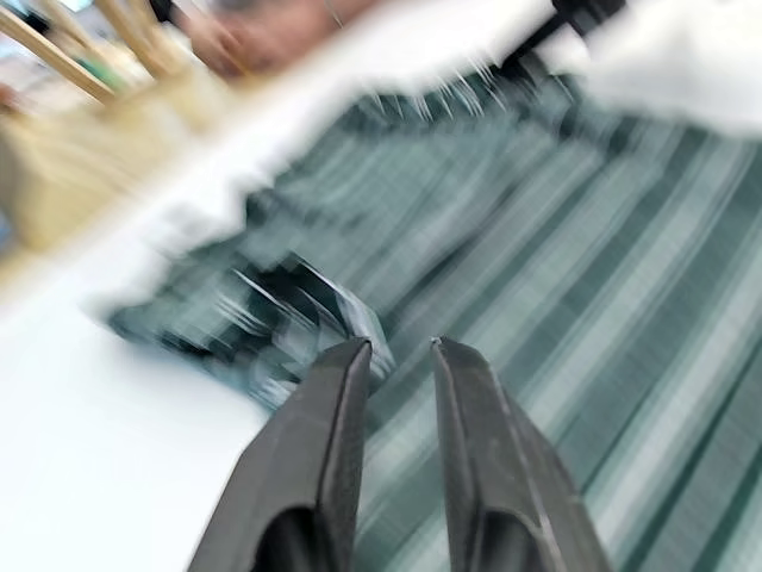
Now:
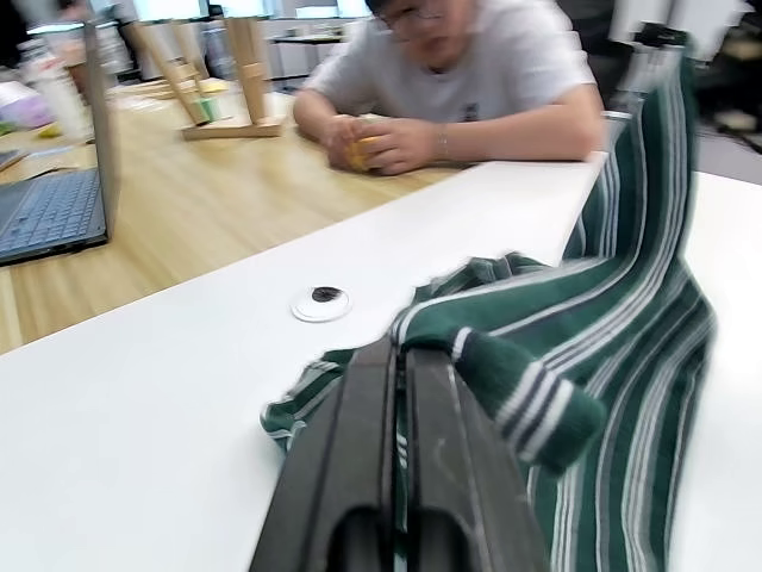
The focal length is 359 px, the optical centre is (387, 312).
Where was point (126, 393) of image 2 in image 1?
[6, 347]
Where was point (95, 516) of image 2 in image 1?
out of view
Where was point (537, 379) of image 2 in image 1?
moved
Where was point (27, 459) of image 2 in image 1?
out of view
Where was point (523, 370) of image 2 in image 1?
moved
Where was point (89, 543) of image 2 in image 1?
out of view
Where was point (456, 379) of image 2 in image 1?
on the gripper
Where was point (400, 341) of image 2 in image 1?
on the gripper
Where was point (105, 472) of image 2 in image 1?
out of view
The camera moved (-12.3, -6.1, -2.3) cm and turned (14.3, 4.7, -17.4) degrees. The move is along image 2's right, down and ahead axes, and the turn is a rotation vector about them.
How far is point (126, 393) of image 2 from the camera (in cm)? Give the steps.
Same point in image 1: (6, 347)
Lens distortion: small
With the camera's turn undone = (6, 347) rotated by (-14.3, -4.7, 17.4) degrees = (-76, 311)
Parallax in x = -76 - 126 = -202 px
Pixels from centre = -76 - 387 = -463 px
Depth = (focal length * move right - pixels from centre * move ahead) / parallax = (359 * (-12.3) - (-463) * (-2.3)) / (-202) = (-4415.7 - 1064.9) / (-202) = -5480.6 / (-202) = 27.1 cm
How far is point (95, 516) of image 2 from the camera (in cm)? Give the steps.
Same point in image 1: out of view, so can't triangulate
Depth ~ 19.9 cm
